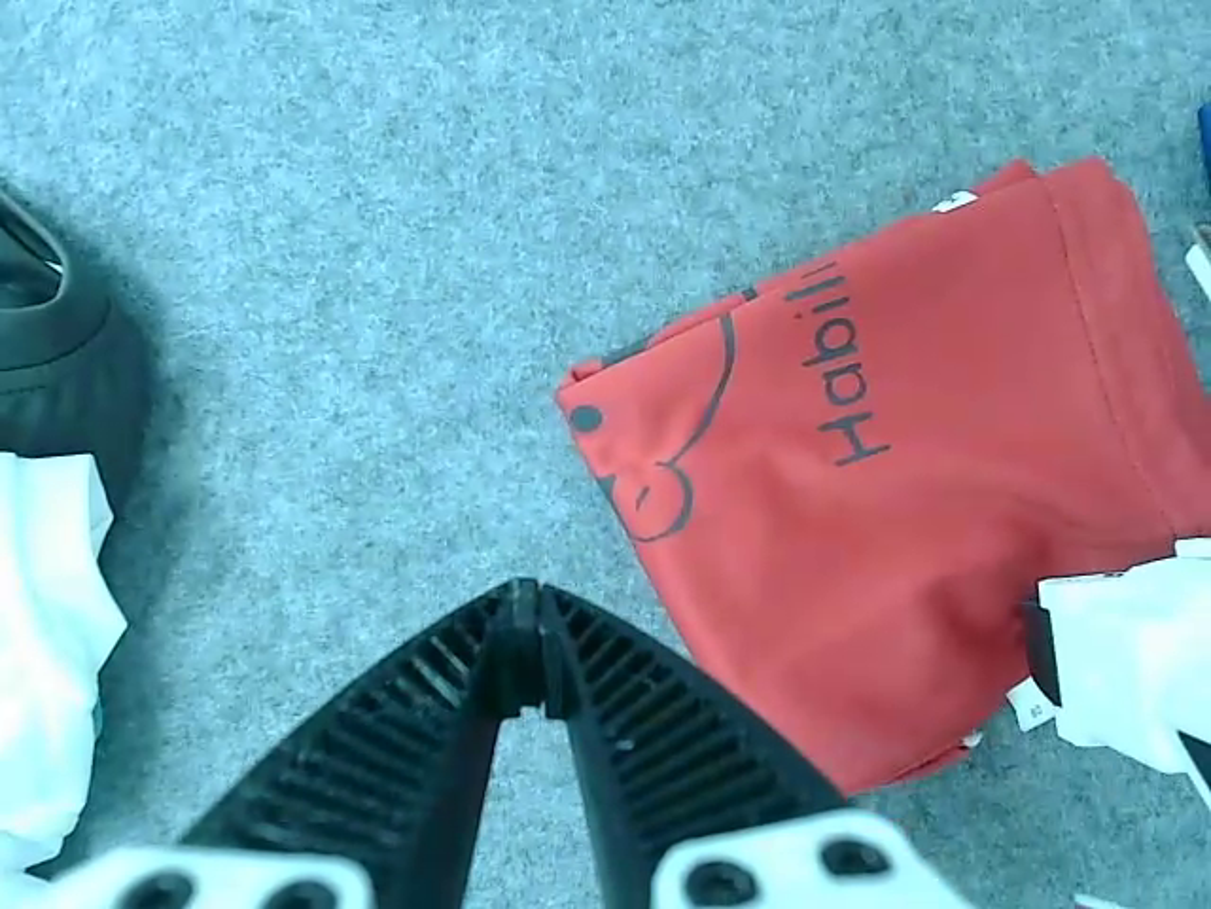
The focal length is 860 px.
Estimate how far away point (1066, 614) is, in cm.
21.3
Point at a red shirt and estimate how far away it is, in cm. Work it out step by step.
Pixel: (909, 512)
Edge pixels: (668, 608), (1195, 363)
Apparent size = sqrt((1195 - 668)^2 + (608 - 363)^2) = 581 px
Actual size: about 17.1 cm
Distance from the camera = focal length * actual size / apparent size = 860 * 17.1 / 581 = 25.3 cm
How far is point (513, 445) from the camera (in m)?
0.282
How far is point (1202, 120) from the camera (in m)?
0.273
